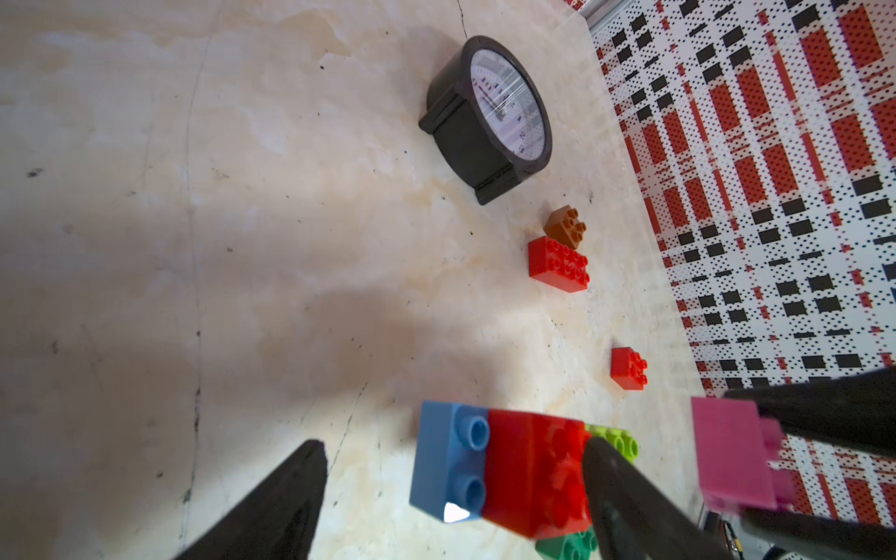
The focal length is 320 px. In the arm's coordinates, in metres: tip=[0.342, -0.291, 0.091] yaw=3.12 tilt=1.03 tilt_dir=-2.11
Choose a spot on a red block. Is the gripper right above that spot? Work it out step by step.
Red block: at (534, 465)
Where the gripper would land: (440, 452)
Offset right in the picture ~ 0.021 m
Offset up in the picture ~ -0.004 m
Picture right, in the arm's axes = (cos(yaw), sin(yaw)) = (cos(3.12), sin(3.12)) = (-1.000, 0.022)
Picture up, in the arm's axes = (-sin(yaw), cos(yaw)) = (-0.022, -1.000)
Move = offset right * picture right + offset up * picture up = 0.021 * (-1.000, 0.022) + (-0.004) * (-0.022, -1.000) = (-0.021, 0.004) m
New position = tip + move = (0.342, -0.291) + (-0.021, 0.004) = (0.321, -0.287) m
Distance to move = sqrt((-0.021)**2 + 0.004**2) = 0.021 m
Lined up (within 0.02 m)? 0.021 >= 0.02, so no
